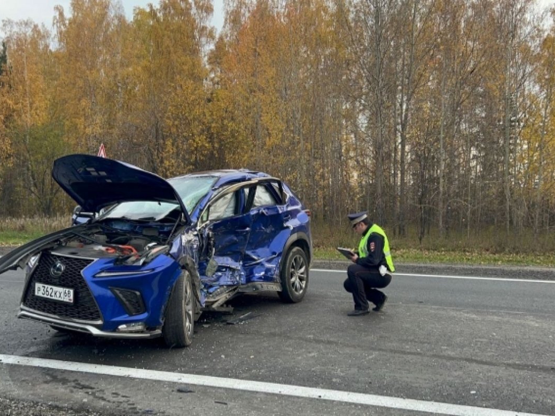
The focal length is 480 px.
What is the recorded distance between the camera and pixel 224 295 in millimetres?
5760

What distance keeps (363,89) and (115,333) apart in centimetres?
1599

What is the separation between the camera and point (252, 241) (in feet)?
20.7

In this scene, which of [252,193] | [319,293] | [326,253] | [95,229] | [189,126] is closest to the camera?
[95,229]

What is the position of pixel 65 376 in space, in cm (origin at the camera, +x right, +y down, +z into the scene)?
(-184, 146, 415)

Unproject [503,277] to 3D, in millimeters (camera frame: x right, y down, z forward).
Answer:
(4533, 1403, 9630)

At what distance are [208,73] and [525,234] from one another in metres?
19.4

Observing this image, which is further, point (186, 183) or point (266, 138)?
point (266, 138)

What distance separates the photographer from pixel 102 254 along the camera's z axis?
447 cm

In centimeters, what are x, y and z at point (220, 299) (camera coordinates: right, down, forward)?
(-67, 108, 563)

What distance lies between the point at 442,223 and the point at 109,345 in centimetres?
1489

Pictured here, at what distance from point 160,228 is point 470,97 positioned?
664 inches

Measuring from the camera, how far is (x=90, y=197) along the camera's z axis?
224 inches

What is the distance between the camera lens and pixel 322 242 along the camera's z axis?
598 inches

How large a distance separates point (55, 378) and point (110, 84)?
3038cm

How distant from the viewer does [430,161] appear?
723 inches

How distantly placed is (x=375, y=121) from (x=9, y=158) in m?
25.5

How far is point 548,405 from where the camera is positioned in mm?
3599

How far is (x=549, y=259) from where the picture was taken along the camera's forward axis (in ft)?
40.3

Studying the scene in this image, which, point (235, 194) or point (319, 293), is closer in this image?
point (235, 194)

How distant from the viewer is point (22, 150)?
1248 inches

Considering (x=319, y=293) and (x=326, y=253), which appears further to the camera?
(x=326, y=253)

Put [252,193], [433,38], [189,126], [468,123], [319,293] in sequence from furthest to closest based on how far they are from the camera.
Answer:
1. [189,126]
2. [468,123]
3. [433,38]
4. [319,293]
5. [252,193]
